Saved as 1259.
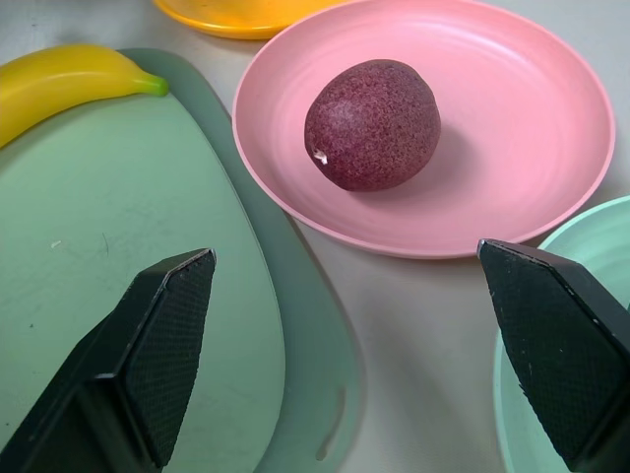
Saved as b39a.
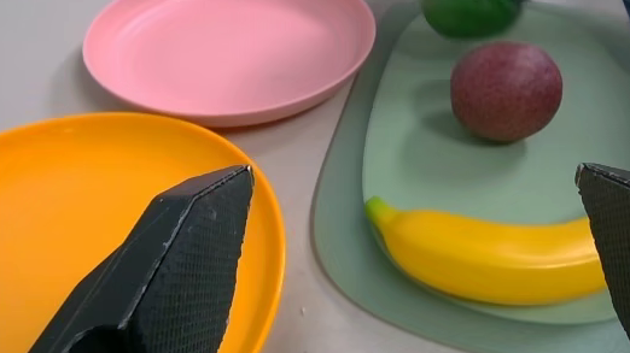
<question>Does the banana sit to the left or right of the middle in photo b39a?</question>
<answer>right</answer>
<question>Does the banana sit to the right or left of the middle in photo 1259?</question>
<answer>left</answer>
